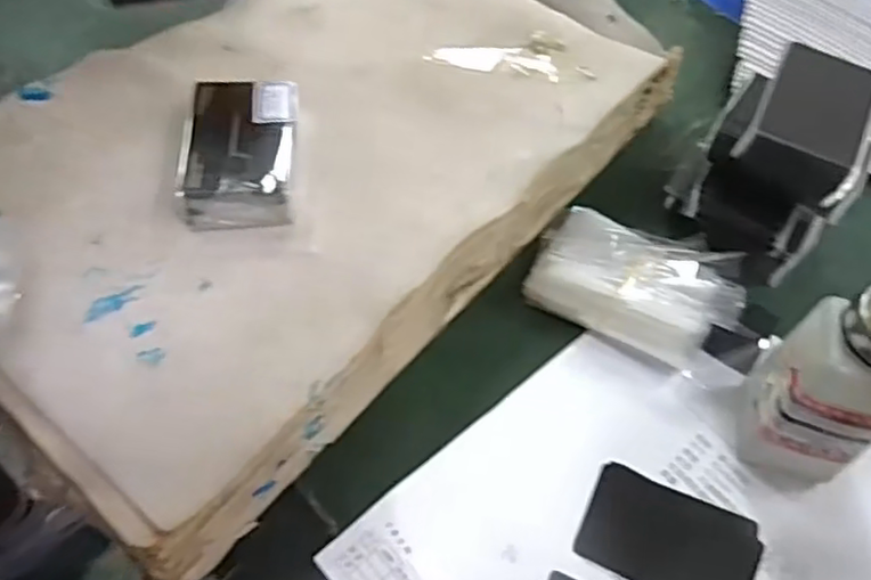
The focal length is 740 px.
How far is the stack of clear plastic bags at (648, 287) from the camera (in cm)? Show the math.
Edges: (536, 256), (737, 325)
Actual size ≈ 13.0 cm
Apparent size = √((737 - 536)² + (325 - 256)²) = 213 px
Depth = focal length · actual size / apparent size = 740 · 13.0 / 213 = 45.2 cm
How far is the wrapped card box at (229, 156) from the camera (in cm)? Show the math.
Edges: (236, 81), (236, 229)
Actual size ≈ 8.2 cm
Apparent size = 229 - 81 = 148 px
Depth = focal length · actual size / apparent size = 740 · 8.2 / 148 = 41.0 cm
